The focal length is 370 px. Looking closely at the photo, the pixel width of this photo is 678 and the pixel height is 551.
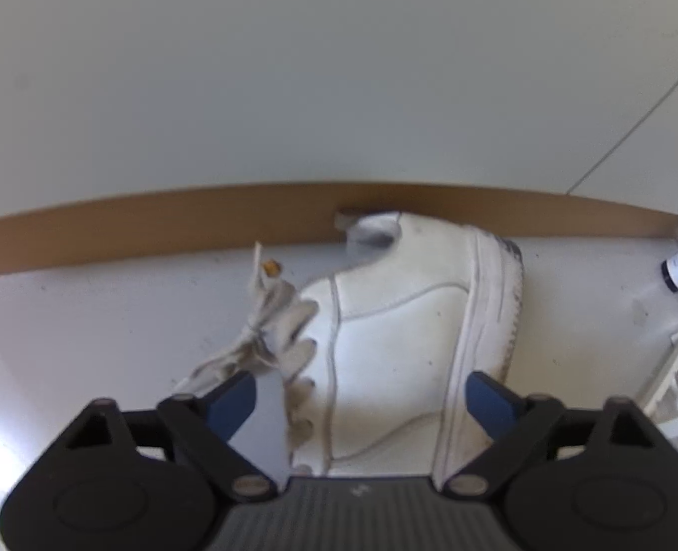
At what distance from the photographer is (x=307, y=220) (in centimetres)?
20.3

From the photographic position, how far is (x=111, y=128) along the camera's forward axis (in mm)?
105

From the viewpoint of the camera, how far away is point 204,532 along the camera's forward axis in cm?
4.7

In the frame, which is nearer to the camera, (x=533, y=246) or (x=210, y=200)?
(x=210, y=200)

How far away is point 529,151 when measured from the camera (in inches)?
6.44

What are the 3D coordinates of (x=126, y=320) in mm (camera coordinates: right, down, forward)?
(-135, 27, 206)

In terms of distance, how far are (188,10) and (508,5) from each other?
96 millimetres

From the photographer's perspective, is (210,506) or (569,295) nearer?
(210,506)

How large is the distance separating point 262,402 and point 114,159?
0.15 meters

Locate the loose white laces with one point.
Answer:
(263,326)

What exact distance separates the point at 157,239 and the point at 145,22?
0.13 meters

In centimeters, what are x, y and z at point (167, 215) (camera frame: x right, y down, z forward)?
(-8.5, -3.0, 16.7)

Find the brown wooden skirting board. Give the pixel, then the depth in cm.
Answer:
(113, 231), 16.5 cm

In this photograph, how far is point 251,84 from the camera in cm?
10.7

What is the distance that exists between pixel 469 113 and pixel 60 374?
0.27 metres

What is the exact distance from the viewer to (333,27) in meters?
0.09

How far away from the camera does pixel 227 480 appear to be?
0.06 metres

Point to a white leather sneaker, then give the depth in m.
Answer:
(403, 331), 0.143 m

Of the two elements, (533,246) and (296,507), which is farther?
(533,246)

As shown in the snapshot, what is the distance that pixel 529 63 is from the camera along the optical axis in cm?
11.0

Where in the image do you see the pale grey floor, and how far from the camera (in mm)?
(88, 336), 195 mm
